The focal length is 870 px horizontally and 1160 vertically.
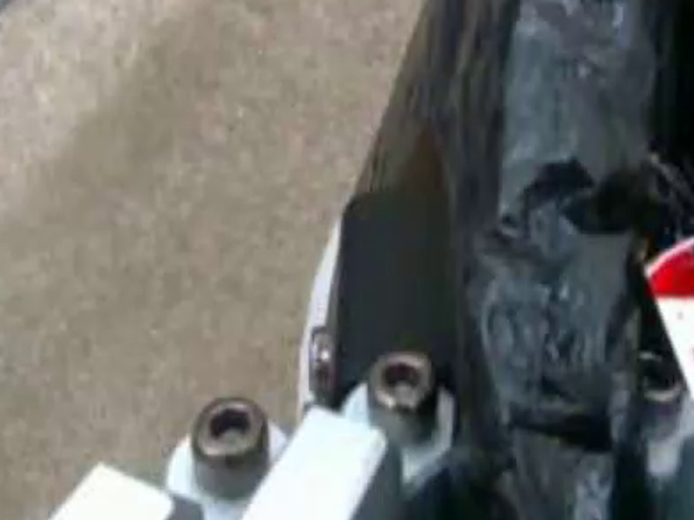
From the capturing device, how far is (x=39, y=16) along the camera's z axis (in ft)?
1.714

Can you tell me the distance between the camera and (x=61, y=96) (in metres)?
0.506

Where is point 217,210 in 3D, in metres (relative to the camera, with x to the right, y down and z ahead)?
(-0.072, -0.021, 0.493)

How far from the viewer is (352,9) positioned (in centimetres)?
56.0

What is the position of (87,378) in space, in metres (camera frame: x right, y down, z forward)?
(-0.130, 0.045, 0.448)

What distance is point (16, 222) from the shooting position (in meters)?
0.474

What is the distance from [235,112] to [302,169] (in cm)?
4.9

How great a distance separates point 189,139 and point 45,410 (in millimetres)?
140

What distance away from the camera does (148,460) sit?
17.20 inches

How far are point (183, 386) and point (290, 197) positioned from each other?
4.05 inches

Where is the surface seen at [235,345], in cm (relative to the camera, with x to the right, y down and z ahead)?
(-5.8, 3.3, 46.6)

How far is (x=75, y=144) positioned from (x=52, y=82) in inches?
1.40

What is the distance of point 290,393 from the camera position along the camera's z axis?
1.507 feet

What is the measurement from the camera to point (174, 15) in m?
0.537

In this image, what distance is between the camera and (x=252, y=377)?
0.460 meters

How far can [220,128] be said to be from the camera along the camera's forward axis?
51.3 cm
